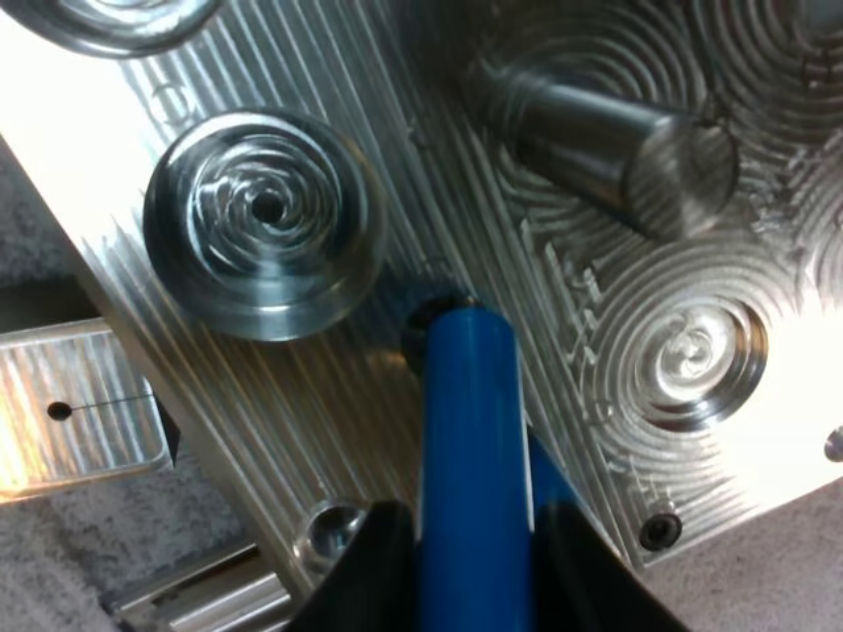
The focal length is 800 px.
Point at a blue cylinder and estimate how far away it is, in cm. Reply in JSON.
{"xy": [476, 589], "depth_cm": 9.5}
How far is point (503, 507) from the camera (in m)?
0.10
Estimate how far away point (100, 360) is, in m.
0.17
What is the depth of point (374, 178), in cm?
13.9
